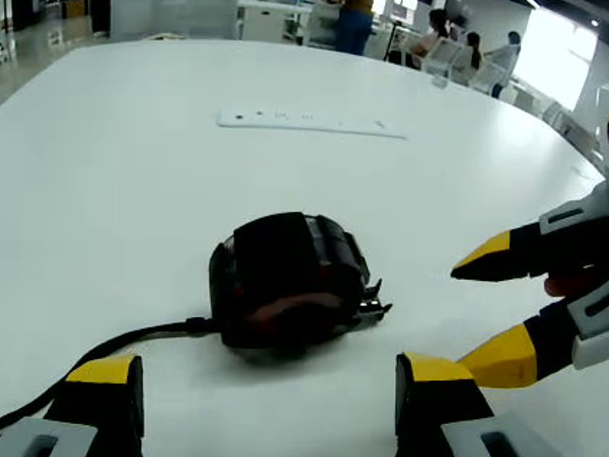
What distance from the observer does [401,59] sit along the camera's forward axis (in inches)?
115.12

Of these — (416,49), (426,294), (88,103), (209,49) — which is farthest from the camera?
(416,49)

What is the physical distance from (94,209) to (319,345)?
22.5 cm

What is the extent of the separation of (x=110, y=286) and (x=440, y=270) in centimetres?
28.0

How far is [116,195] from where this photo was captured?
252 mm

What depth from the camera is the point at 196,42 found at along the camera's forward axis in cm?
72.0

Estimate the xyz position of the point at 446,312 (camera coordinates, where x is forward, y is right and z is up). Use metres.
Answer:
(0.236, 0.121, -0.072)

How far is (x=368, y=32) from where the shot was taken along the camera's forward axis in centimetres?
242.4

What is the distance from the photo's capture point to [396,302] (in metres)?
0.236

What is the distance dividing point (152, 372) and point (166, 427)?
0.036 meters

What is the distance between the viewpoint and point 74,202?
23.3 centimetres

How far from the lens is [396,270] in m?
0.260

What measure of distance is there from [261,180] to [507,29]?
6.784 metres

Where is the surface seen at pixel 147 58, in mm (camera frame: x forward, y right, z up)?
(567, -359, 391)

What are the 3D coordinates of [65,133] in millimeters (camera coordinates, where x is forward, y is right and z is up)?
(307, -319, 123)

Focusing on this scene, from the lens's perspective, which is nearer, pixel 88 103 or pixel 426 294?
pixel 426 294

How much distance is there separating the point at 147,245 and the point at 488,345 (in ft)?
0.782

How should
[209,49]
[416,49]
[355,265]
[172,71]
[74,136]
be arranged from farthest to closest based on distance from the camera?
[416,49] → [209,49] → [172,71] → [74,136] → [355,265]

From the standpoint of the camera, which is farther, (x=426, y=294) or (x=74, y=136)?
(x=74, y=136)

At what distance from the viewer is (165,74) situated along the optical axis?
0.498 m

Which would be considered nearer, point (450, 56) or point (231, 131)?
point (231, 131)

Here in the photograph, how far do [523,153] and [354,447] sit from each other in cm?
78.2

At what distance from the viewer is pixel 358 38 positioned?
2.448 m
